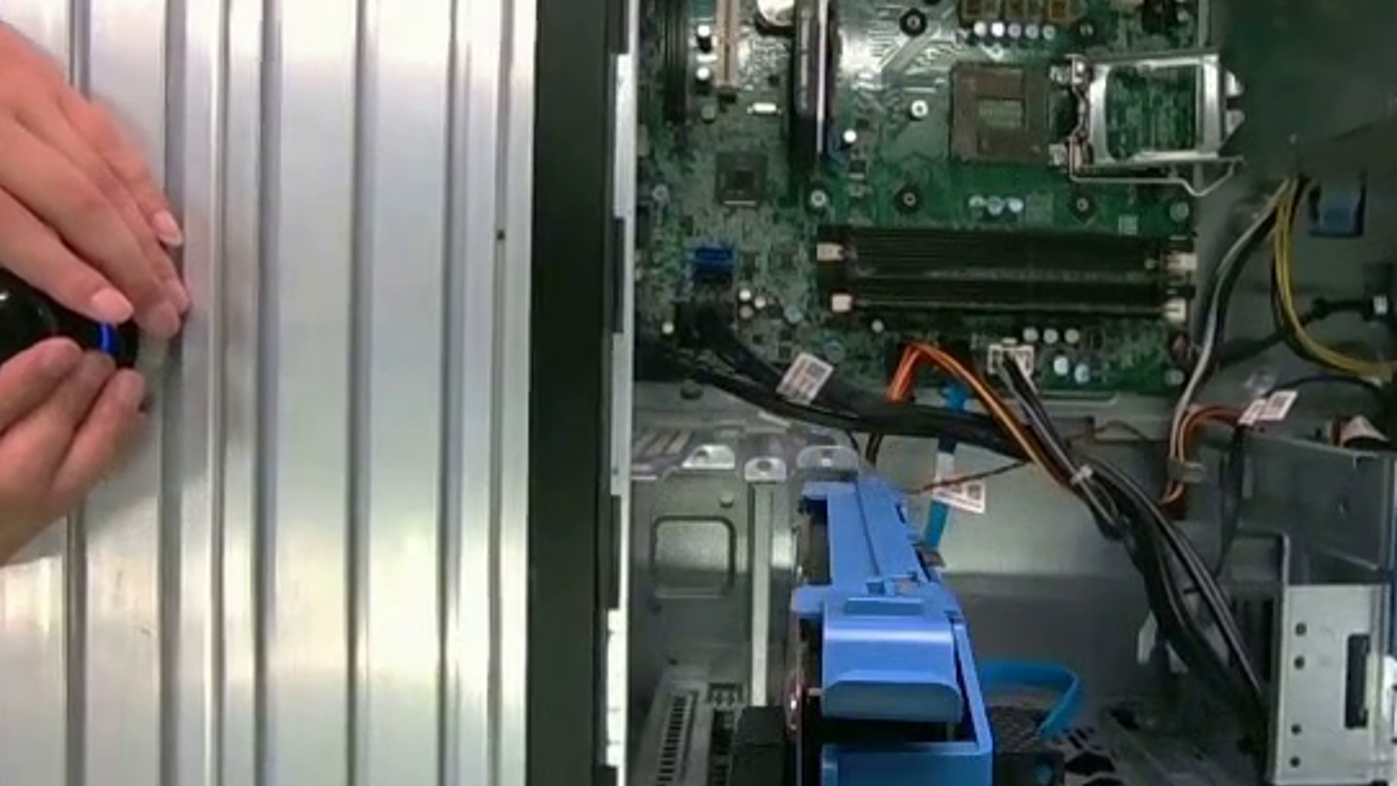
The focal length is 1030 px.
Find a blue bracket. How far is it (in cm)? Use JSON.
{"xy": [905, 782], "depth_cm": 12.6}
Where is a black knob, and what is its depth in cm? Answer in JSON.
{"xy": [47, 323], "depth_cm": 38.6}
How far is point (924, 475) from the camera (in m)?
0.395
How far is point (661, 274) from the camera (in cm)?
42.8
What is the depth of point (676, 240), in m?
0.428
